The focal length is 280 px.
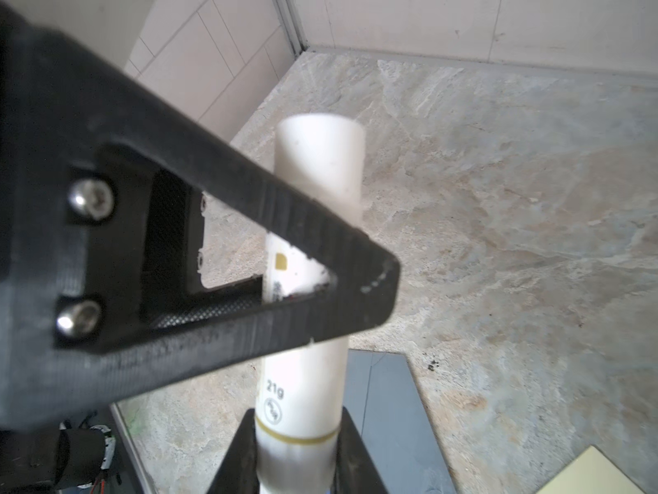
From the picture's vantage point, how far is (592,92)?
397mm

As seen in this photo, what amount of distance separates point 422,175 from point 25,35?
0.41 m

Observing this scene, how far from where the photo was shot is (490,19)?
0.45m

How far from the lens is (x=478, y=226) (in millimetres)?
355

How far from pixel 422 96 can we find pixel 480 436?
0.43 m

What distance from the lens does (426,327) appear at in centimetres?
31.8

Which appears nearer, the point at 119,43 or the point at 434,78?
the point at 119,43

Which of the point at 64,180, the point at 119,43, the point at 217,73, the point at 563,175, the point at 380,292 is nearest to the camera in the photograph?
the point at 64,180

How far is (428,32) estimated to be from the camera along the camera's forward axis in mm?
509

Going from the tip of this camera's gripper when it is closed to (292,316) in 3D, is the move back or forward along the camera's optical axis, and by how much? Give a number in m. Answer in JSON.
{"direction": "back", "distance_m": 0.031}

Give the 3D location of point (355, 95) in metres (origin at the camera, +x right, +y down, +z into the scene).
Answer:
(0.042, -0.250, 0.523)

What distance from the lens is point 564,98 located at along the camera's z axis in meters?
0.40

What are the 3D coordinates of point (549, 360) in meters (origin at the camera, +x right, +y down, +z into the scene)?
(0.199, 0.098, 0.280)

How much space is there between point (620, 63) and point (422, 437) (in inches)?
18.88

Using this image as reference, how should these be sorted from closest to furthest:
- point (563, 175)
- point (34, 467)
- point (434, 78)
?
point (34, 467) < point (563, 175) < point (434, 78)

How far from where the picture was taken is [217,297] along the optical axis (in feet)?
0.30

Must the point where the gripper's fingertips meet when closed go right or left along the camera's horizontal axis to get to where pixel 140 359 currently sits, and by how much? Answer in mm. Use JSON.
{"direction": "left", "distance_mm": 22}

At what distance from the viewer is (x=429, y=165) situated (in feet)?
1.36

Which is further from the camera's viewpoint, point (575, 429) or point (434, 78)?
point (434, 78)

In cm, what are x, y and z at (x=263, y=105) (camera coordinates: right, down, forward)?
(-14.5, -28.1, 59.7)

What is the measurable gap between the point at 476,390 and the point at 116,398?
31.2 cm

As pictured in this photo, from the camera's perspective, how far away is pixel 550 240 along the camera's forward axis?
32.9 cm

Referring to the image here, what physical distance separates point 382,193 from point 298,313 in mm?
372

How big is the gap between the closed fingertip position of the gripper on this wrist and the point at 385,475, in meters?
0.24

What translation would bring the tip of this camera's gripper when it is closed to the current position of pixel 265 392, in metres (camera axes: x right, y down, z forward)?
(-0.002, -0.020, -0.019)

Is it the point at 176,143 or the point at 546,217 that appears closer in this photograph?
the point at 176,143

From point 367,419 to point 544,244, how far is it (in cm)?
25.3
